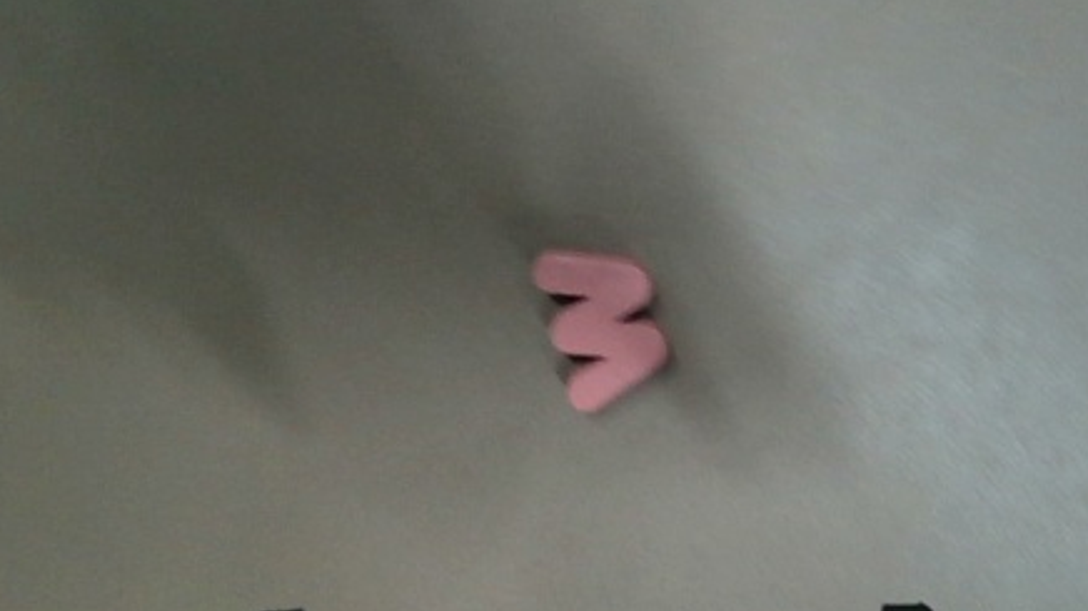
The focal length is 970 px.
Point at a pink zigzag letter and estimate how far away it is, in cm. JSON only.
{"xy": [615, 288], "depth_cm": 21.0}
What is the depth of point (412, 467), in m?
0.224
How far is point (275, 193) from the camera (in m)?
0.214
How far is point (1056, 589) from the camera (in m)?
0.229
